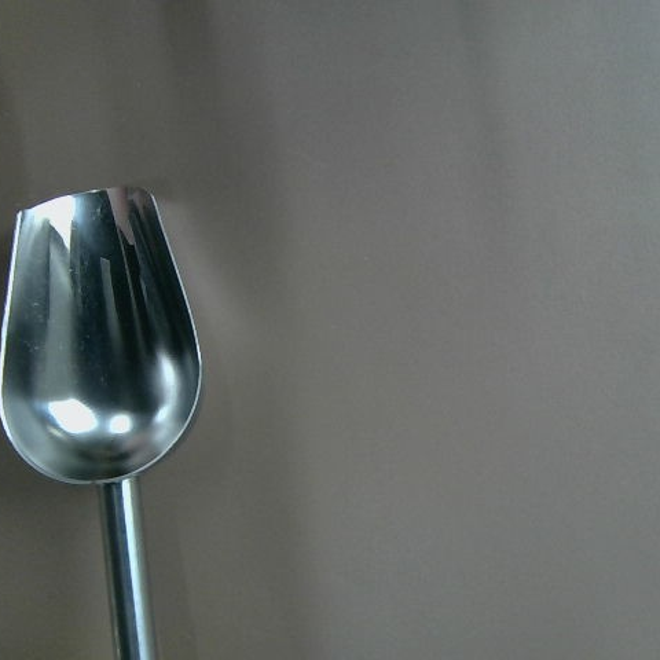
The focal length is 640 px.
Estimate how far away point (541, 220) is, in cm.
33.5
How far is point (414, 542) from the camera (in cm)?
34.3
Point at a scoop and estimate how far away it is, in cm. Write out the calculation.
Location: (98, 385)
Edge pixels: (0, 413), (185, 428)
Span in the image = sqrt((185 - 0)^2 + (428 - 413)^2) = 186 px
Physical span ≈ 8.6 cm
Distance = focal length * physical span / span in the image = 640 * 8.6 / 186 = 29.6 cm
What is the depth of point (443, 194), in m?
0.334
